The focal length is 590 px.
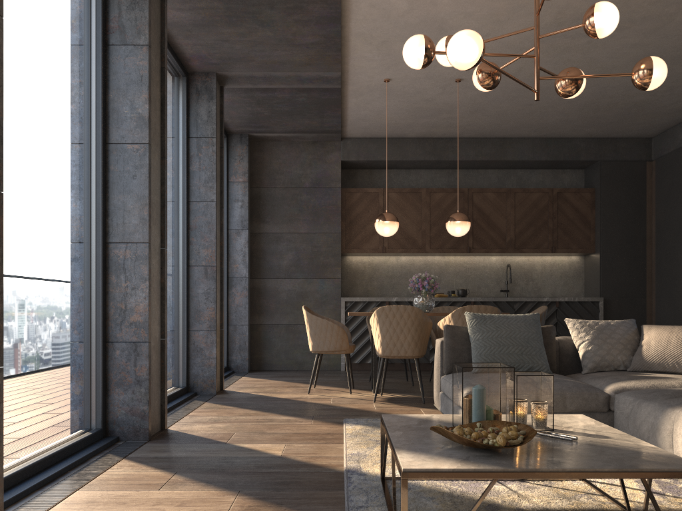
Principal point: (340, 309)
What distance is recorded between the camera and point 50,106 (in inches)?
117

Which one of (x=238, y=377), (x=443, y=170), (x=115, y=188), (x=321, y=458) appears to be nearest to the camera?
(x=321, y=458)

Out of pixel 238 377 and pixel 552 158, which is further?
pixel 552 158

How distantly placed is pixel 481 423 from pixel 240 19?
3.71 meters

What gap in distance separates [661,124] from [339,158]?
3.96 m

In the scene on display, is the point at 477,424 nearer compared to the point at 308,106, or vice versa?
the point at 477,424

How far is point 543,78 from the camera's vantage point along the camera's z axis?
3.52 metres

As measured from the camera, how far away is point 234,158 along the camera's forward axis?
7.38m

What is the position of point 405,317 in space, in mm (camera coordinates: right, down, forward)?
(538, 64, 4923)

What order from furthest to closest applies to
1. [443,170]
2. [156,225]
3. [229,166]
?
1. [443,170]
2. [229,166]
3. [156,225]

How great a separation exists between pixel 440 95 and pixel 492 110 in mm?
806

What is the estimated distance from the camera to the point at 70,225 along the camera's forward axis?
3.17 m

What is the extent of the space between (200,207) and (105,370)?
7.66 feet

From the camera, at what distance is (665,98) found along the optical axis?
6294 millimetres

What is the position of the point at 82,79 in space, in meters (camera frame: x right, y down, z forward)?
(-1.46, -1.30, 3.33)

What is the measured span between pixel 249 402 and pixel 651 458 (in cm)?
361

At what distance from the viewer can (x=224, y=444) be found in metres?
3.47

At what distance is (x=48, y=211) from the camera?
9.63 ft

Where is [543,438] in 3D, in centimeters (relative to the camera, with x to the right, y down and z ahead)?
(75, 48, 219)

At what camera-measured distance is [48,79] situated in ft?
9.63

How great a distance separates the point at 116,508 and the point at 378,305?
5.51 m

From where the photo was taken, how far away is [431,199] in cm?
786

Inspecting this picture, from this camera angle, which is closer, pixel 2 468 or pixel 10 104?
pixel 2 468
